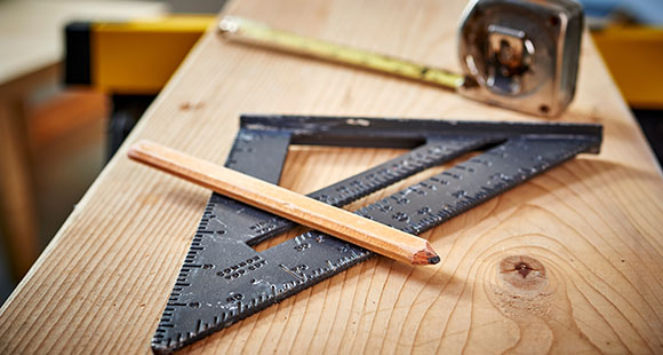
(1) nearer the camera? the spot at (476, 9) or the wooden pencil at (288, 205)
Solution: Going with the wooden pencil at (288, 205).
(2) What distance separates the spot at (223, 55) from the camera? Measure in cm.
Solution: Roughly 61.2 cm from the viewpoint.
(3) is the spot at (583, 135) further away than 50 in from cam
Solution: Nope
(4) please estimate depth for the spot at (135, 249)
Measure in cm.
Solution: Around 43.5 cm.
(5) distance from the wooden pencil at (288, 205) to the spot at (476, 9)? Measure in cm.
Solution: 17.2 cm
